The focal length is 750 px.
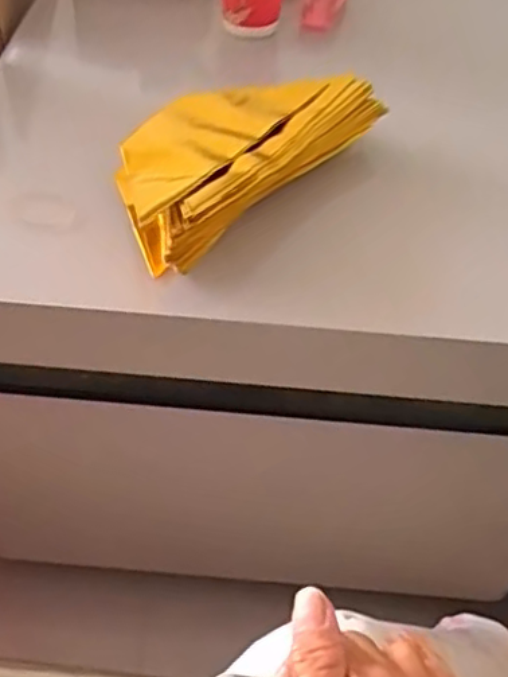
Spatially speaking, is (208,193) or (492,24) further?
(492,24)

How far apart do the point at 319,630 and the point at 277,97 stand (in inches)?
15.62

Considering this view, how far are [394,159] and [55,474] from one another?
380 mm

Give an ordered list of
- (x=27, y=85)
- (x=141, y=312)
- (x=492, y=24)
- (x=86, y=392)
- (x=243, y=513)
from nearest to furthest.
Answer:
(x=141, y=312)
(x=86, y=392)
(x=243, y=513)
(x=27, y=85)
(x=492, y=24)

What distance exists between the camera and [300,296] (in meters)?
0.59

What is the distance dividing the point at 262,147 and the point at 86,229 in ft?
0.44

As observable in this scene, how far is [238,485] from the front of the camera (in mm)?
585

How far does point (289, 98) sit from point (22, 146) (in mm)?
329

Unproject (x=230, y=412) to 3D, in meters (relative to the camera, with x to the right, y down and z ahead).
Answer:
(-0.017, 0.052, 0.529)

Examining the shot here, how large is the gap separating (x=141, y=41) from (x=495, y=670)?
0.73 metres

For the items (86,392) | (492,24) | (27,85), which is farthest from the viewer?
(492,24)

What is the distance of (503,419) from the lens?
519 mm

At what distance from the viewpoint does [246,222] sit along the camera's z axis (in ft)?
1.89

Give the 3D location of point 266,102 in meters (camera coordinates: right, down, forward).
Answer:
(0.009, -0.171, 0.554)

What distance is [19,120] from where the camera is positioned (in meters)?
0.74

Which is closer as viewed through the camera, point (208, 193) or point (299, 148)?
point (208, 193)

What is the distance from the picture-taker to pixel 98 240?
512 mm

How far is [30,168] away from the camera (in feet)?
2.57

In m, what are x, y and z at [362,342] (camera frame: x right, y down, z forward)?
(0.069, 0.003, 0.480)

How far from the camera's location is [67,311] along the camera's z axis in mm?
476

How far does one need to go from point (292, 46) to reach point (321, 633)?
2.097 ft

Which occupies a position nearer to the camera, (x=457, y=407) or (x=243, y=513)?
(x=457, y=407)

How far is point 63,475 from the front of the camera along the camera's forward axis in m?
0.57
